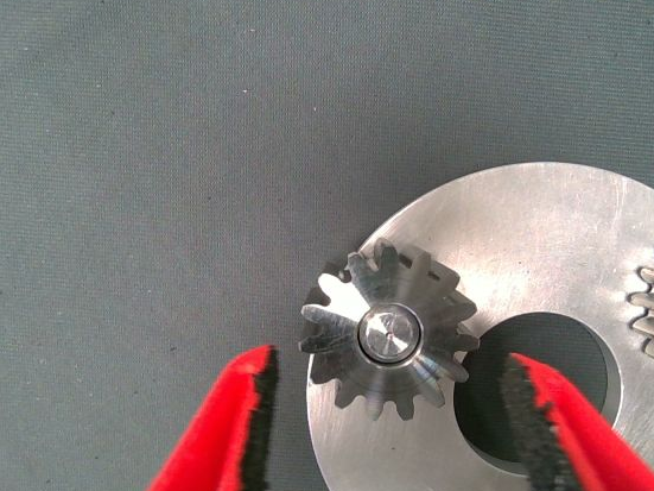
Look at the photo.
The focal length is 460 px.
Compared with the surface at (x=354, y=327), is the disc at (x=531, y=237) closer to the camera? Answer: no
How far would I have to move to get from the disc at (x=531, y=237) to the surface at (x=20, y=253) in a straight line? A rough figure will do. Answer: They're about 146 mm apart.
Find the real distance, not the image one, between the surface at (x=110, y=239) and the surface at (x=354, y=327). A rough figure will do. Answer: 82 mm
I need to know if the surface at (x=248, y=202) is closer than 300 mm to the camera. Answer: yes
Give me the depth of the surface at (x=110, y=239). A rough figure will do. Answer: Roughly 138 mm from the viewpoint.
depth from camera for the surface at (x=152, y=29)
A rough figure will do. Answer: Around 132 mm.
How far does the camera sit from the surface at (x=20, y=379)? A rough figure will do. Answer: The depth is 142 mm.
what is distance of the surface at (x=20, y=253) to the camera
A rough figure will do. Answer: About 140 mm from the camera.
